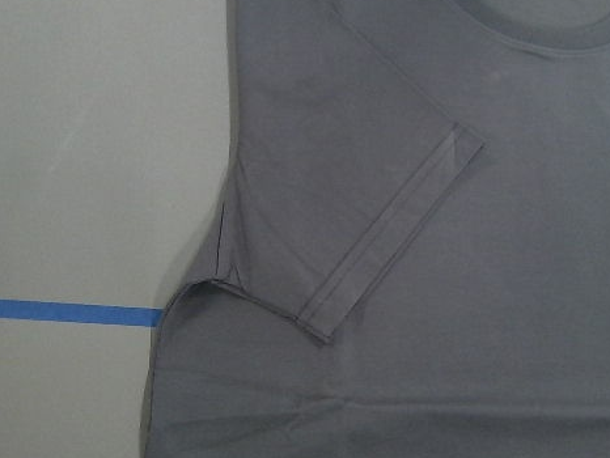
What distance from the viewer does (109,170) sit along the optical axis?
1.170 ft

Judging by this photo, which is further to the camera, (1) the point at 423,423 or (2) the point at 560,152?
(2) the point at 560,152

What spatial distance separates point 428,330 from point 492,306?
1.80 inches

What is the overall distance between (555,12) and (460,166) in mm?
153

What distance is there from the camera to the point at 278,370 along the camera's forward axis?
13.49 inches

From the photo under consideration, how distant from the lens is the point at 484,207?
39.4cm

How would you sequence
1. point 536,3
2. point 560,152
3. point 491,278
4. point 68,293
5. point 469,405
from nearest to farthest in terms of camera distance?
point 68,293 < point 469,405 < point 491,278 < point 560,152 < point 536,3

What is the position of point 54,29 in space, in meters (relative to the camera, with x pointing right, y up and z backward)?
(-0.151, 0.121, -0.373)

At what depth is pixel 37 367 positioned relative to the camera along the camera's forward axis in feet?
1.057

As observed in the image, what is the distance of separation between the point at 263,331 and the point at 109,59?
19.0 centimetres

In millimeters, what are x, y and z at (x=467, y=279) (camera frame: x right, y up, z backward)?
(102, -32, -378)

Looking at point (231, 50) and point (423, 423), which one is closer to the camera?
point (423, 423)

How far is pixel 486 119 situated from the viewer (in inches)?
16.22

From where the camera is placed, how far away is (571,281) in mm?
391

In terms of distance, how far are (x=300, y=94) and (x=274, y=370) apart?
17.4 centimetres

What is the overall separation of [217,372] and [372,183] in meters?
0.149

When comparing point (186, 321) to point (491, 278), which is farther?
point (491, 278)

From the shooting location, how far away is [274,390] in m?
0.340

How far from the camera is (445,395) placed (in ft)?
1.168

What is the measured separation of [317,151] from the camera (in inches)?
15.10

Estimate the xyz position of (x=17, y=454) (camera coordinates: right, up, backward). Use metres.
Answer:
(-0.147, -0.115, -0.309)

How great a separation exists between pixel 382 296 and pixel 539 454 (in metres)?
0.132

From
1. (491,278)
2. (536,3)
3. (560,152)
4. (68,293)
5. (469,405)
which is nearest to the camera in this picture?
(68,293)
